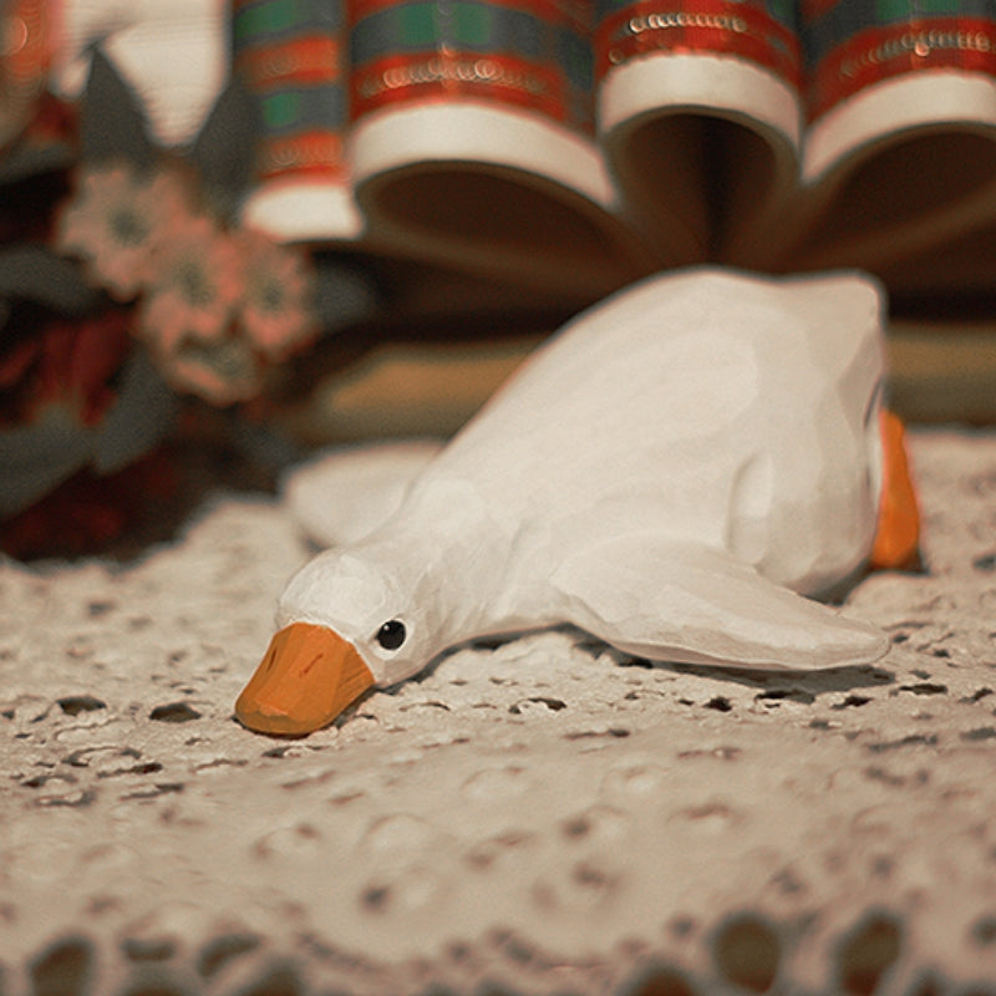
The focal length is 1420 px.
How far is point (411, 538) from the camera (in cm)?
18.3
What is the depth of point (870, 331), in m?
0.21
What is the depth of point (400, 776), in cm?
15.6
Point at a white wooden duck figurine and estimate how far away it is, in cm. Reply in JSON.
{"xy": [624, 502], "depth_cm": 18.7}
